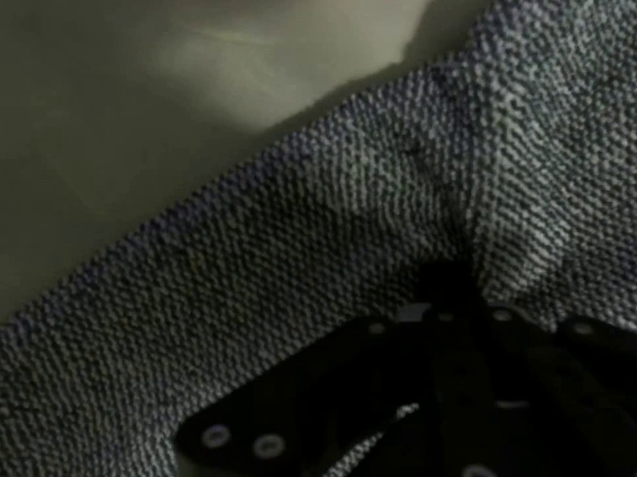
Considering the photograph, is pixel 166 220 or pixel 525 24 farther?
pixel 166 220

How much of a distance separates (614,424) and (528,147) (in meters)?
0.093

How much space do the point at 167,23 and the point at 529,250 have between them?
0.435ft

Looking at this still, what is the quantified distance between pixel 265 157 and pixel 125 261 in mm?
57

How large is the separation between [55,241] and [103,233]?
0.59 inches

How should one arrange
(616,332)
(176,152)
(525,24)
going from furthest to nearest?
(176,152), (525,24), (616,332)

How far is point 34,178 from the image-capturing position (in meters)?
0.161

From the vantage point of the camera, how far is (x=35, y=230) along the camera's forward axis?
6.48 inches

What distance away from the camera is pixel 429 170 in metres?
0.152

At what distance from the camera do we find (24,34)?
152mm

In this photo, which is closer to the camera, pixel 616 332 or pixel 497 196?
pixel 616 332

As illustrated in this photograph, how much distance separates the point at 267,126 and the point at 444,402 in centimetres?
10.8

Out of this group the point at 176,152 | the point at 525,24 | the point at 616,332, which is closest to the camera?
the point at 616,332

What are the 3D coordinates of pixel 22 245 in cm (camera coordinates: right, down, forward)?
(-9.4, 0.2, 16.5)

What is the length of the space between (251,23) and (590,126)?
0.113 metres

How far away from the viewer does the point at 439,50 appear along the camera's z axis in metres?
0.159

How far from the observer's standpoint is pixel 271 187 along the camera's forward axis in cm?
15.8

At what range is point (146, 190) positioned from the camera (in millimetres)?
164

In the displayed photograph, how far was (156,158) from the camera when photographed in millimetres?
162

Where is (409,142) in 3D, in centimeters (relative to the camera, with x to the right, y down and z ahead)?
(2.9, -3.1, 15.3)

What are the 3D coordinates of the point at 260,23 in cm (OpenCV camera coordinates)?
(-1.8, -6.7, 15.5)

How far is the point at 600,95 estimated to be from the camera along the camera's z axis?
0.150 metres

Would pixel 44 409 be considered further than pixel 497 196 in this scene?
Yes
